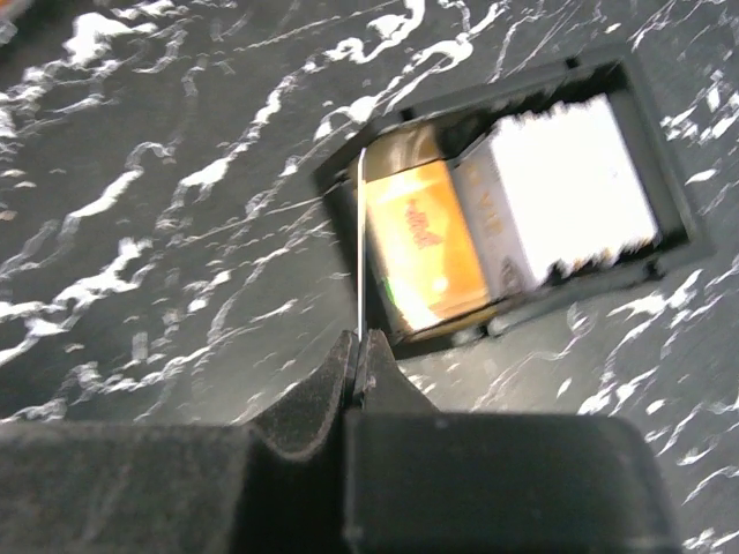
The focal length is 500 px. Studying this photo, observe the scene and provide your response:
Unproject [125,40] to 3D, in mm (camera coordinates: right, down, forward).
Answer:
(-163, -158, 340)

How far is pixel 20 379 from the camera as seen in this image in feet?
1.046

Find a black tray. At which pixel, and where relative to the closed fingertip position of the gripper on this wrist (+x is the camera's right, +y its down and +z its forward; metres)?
[672, 191], offset (0.164, -0.065, 0.110)

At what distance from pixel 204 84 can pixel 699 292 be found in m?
0.352

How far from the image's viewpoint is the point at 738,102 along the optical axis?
1.076 feet

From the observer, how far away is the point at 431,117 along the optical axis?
250 millimetres

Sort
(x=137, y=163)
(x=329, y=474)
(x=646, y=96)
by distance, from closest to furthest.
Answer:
(x=329, y=474), (x=646, y=96), (x=137, y=163)

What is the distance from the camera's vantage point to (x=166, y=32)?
34.0cm

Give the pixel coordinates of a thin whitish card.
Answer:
[361,242]

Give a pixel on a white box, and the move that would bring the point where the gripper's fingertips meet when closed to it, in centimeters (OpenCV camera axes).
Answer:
(577, 185), offset (11.5, -6.9, 11.7)

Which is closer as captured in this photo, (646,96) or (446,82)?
(646,96)

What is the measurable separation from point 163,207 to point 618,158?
27.6 centimetres

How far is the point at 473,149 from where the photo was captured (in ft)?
0.961

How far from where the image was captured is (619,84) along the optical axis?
0.260 metres

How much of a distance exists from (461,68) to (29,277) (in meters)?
0.312

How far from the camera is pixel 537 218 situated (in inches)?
10.45

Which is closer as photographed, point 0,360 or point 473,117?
point 473,117

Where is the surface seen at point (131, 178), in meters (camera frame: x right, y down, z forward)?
(-0.155, -0.064, 0.330)

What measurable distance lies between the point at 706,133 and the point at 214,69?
1.089ft

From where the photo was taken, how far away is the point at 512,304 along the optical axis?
25.5 centimetres

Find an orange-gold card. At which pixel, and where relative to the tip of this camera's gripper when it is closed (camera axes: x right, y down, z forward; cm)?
(422,242), offset (3.6, -4.0, 16.4)
